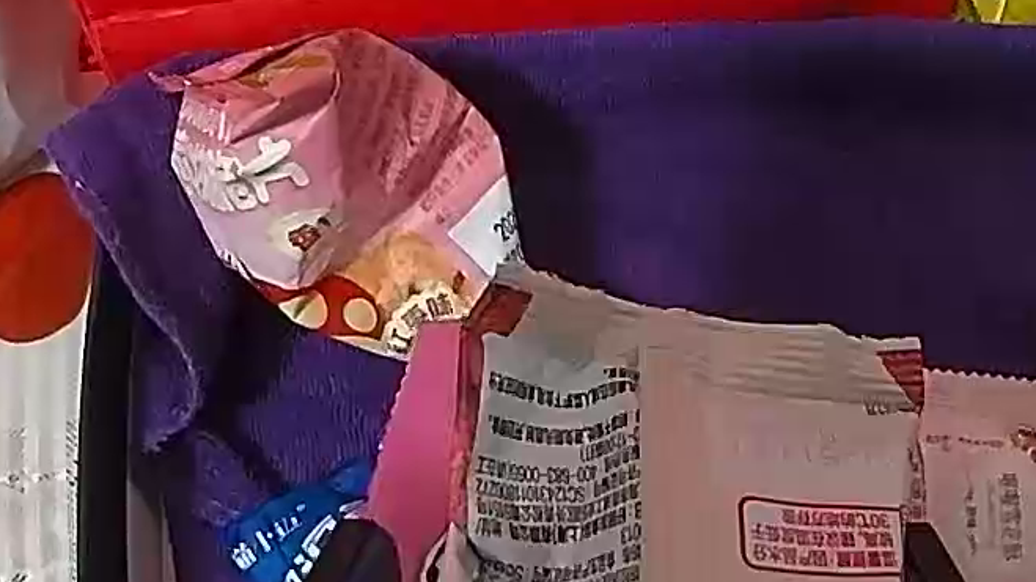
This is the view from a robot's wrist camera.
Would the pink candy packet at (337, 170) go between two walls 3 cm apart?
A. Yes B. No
B.
